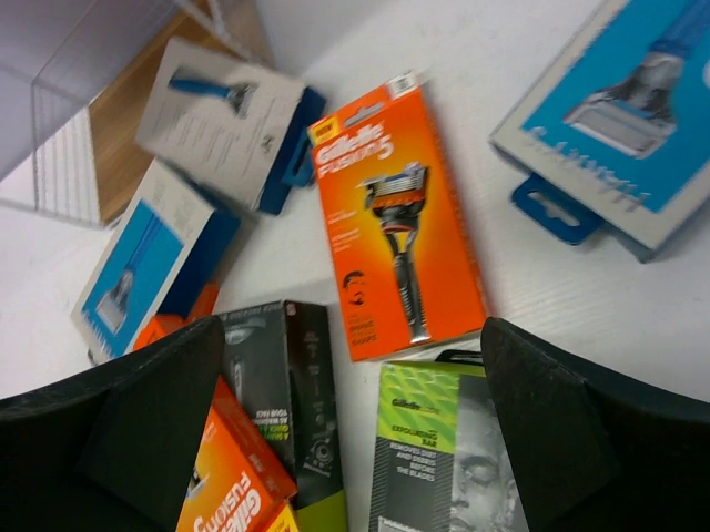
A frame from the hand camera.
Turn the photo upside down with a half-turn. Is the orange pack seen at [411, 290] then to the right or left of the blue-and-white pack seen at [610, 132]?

right

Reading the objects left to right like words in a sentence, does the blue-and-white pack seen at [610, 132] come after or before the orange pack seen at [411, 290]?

after

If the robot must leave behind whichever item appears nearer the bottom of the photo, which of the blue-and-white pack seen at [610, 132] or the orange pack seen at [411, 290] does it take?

the blue-and-white pack

